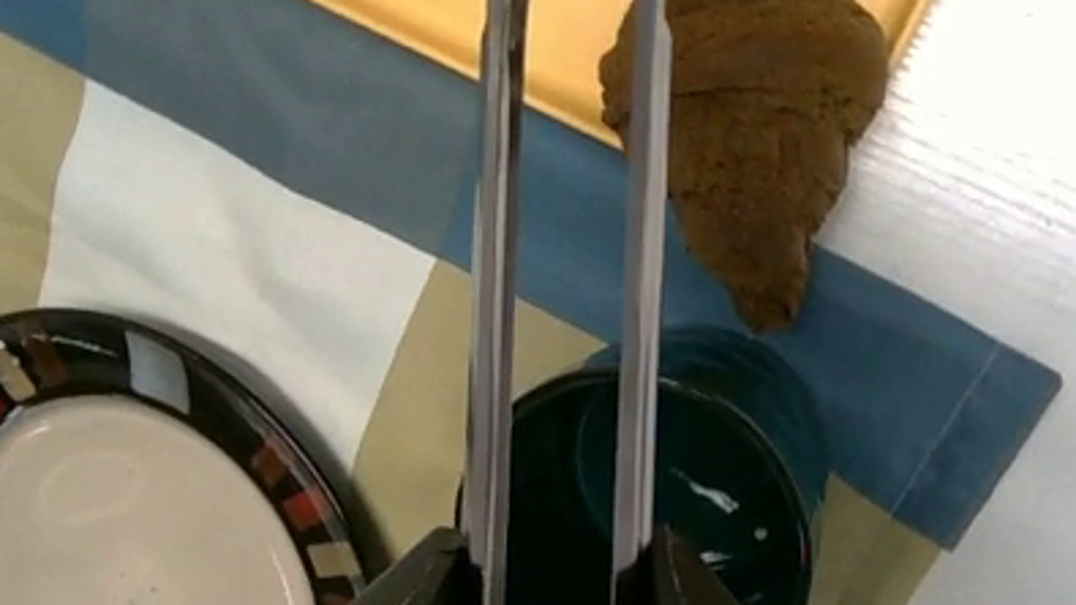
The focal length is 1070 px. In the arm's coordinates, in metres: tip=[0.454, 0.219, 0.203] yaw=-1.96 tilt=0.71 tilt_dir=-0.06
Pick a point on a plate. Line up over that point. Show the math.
Plate: pixel (96, 532)
Going straight down, the gripper lands at: (700, 408)
Gap right in the image ≈ -0.238 m
Gap up in the image ≈ -0.076 m
Image right, in the arm's axes = (cos(yaw), sin(yaw)) = (cos(-1.96), sin(-1.96)) = (-0.379, -0.925)
Image up, in the arm's axes = (-sin(yaw), cos(yaw)) = (0.925, -0.379)
Move = gap right × image right + gap up × image up = -0.238 × (-0.379, -0.925) + (-0.076) × (0.925, -0.379) = (0.020, 0.249) m
Goal = tip + move = (0.454, 0.219) + (0.020, 0.249) = (0.474, 0.468) m
Distance to move = √(0.020² + 0.249²) = 0.250 m
Lined up already (within 0.02 m)? 0.250 ≥ 0.02, so no
